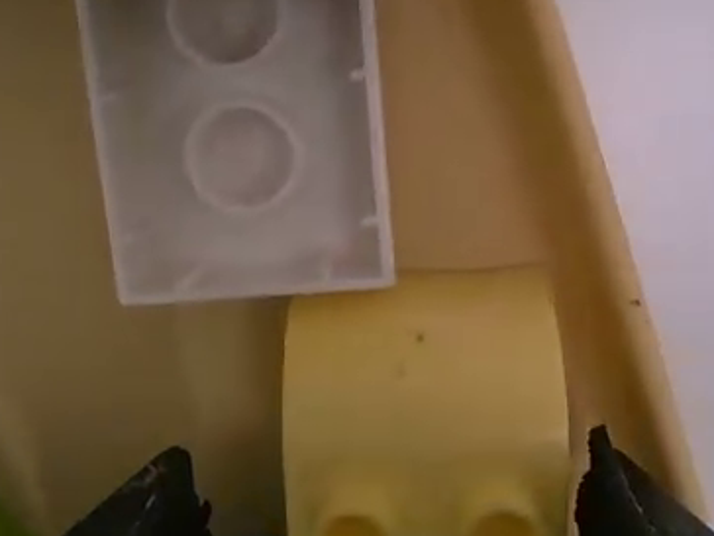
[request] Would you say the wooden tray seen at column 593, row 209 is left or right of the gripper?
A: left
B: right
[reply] B
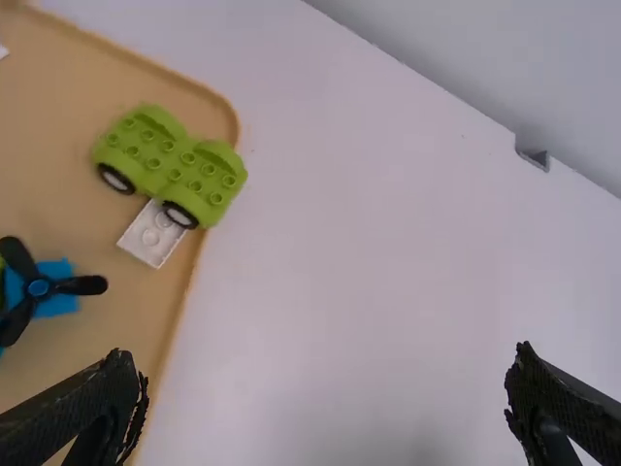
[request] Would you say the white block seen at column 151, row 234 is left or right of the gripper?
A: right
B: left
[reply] B
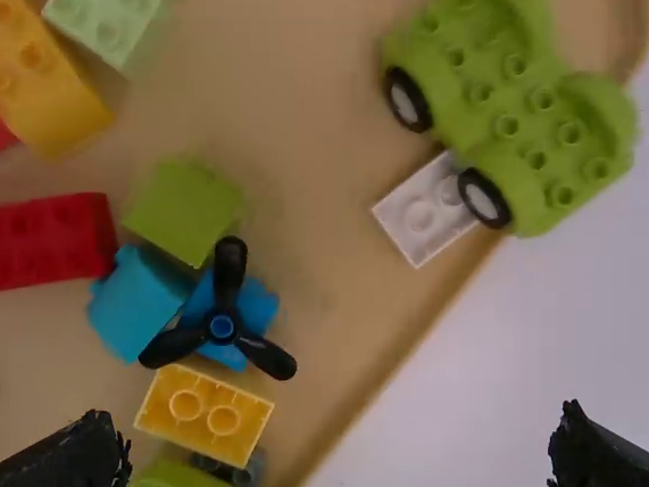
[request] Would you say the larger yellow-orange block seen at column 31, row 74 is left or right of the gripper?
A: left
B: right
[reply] A
